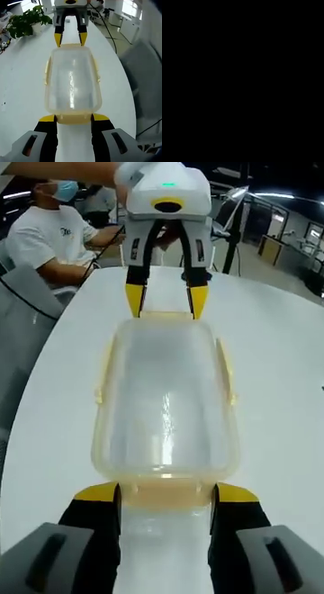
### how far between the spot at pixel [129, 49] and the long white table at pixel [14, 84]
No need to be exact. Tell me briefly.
That's roughly 0.58 m.

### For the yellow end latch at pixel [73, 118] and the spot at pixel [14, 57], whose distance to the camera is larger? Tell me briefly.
That would be the spot at pixel [14, 57].

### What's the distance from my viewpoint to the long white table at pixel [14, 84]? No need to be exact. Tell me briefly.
I'd estimate 0.23 m.

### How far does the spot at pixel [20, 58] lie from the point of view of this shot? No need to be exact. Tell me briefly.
It's about 0.31 m away.

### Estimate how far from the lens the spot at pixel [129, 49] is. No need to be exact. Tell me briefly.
0.26 m from the camera.

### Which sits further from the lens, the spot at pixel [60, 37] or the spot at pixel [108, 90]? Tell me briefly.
My answer is the spot at pixel [108, 90].

